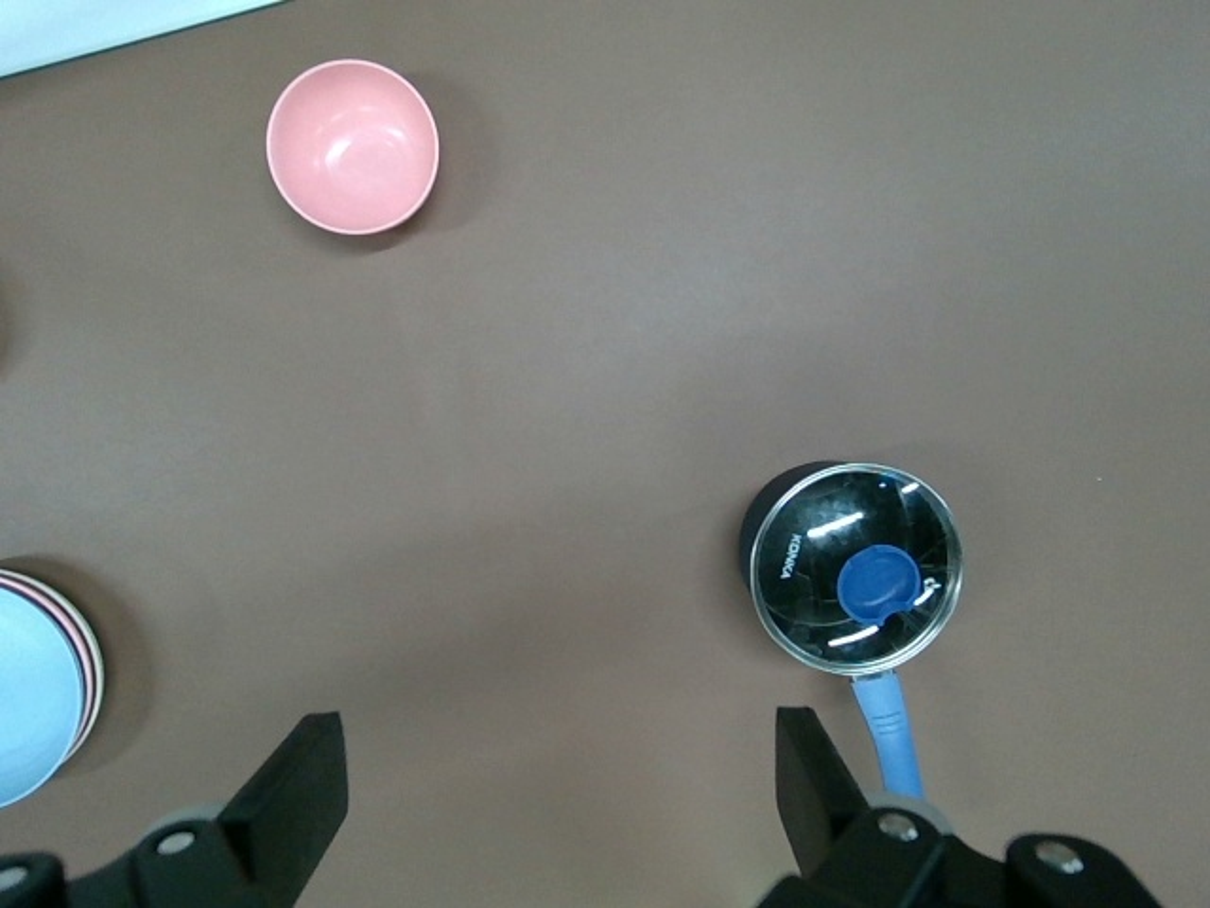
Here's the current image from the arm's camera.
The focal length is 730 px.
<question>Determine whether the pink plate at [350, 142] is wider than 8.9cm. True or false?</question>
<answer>True.</answer>
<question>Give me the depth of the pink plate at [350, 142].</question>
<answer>About 61.7cm.</answer>
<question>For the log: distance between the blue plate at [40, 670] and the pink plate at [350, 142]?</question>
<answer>I'd say 52.7cm.</answer>
